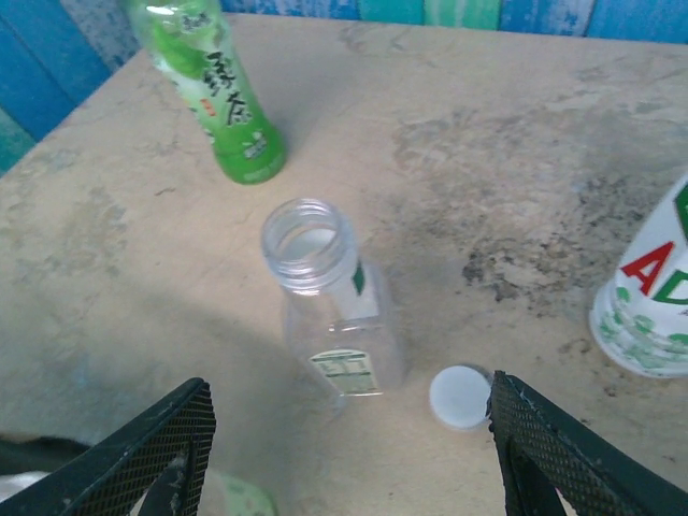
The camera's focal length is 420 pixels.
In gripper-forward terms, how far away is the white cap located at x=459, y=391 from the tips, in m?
0.132 metres.
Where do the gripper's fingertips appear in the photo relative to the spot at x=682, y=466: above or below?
Above.
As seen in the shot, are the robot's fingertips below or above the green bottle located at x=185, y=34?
Below.
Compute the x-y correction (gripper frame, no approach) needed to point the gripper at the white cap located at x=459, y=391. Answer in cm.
7.2 centimetres to the right; 13.1 centimetres down.
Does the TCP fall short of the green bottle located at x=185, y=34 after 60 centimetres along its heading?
No.
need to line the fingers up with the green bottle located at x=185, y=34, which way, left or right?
Left.
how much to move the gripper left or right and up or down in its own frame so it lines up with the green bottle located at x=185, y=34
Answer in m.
0.119 metres to the left; 0.074 metres up.
